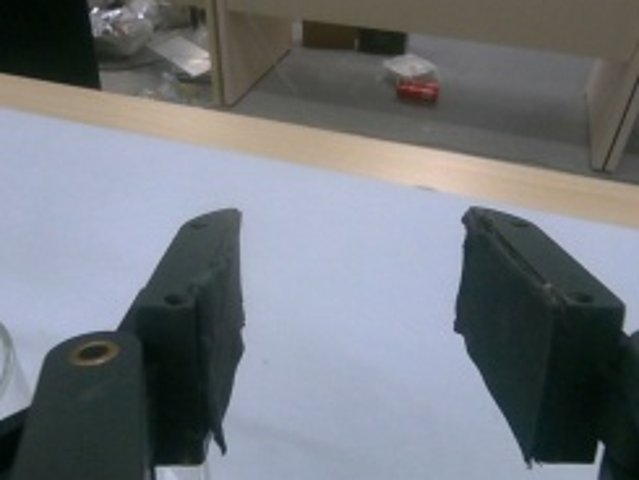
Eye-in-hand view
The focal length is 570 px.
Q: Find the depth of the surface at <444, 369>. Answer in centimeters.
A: 28.9 centimeters.
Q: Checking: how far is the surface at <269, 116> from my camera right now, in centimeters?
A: 187.4 centimeters.
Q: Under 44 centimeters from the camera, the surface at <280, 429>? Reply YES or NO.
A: YES.
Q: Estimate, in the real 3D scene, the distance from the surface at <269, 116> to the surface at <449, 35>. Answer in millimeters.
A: 632 millimeters.
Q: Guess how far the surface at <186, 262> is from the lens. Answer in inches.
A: 3.3 inches.
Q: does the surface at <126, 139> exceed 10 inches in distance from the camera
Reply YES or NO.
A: YES.
